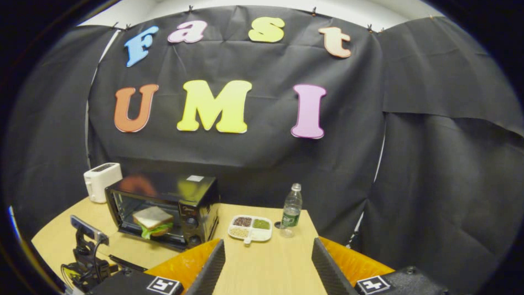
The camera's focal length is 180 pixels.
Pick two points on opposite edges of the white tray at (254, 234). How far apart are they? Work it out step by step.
Actual span ≈ 15.5 cm
Opposite edges: (228, 227), (271, 233)
Apparent span = √((271 - 228)² + (233 - 227)²) = 43 px
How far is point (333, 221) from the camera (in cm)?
86.7
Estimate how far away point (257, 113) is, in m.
0.72
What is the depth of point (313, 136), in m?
0.73
